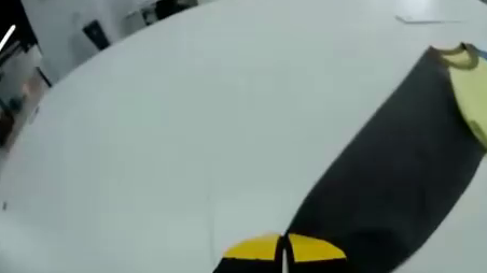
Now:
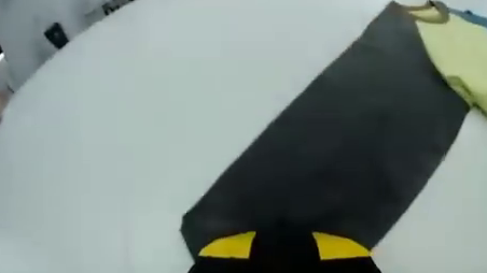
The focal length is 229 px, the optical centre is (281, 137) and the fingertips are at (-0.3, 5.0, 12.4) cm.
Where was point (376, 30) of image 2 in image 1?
[414, 78]
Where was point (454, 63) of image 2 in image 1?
[477, 109]
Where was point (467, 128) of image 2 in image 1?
[480, 167]
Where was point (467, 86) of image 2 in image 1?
[484, 132]
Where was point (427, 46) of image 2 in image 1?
[456, 92]
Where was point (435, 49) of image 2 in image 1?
[463, 96]
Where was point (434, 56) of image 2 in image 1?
[461, 102]
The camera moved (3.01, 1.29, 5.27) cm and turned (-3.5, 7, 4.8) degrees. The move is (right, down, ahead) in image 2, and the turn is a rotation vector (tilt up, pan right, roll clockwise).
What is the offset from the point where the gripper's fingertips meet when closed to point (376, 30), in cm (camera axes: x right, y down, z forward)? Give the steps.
Same point in image 1: (414, 78)
Lens distortion: too large to triangulate
Depth ~ 24.7 cm
Right of the camera ~ 11.9 cm
Down from the camera ~ -13.4 cm
Offset = (right, down, depth) - fingertips = (11.9, -13.4, 24.7) - (-0.3, 5.0, 12.4) = (12.2, -18.4, 12.3) cm
Between the fingers? no
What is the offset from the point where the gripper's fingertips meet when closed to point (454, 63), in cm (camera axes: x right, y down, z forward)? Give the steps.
Same point in image 1: (477, 109)
Lens distortion: too large to triangulate
Depth ~ 19.0 cm
Right of the camera ~ 19.1 cm
Down from the camera ~ -8.2 cm
Offset = (right, down, depth) - fingertips = (19.1, -8.2, 19.0) - (-0.3, 5.0, 12.4) = (19.4, -13.2, 6.6) cm
Between the fingers? no
